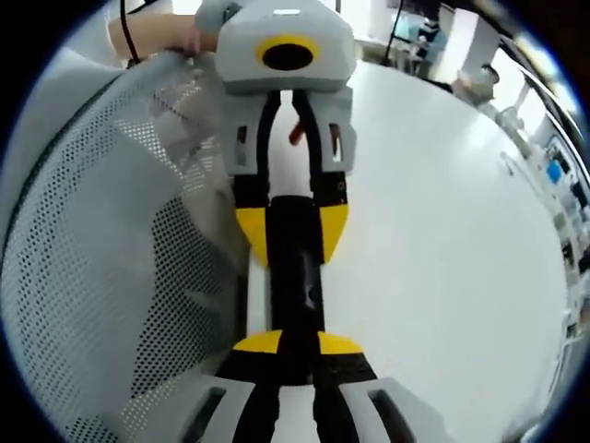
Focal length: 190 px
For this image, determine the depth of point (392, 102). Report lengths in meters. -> 0.284
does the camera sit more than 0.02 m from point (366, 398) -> Yes
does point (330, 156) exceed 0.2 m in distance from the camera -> No
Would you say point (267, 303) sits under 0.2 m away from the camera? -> Yes
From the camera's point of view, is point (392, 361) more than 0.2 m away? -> No
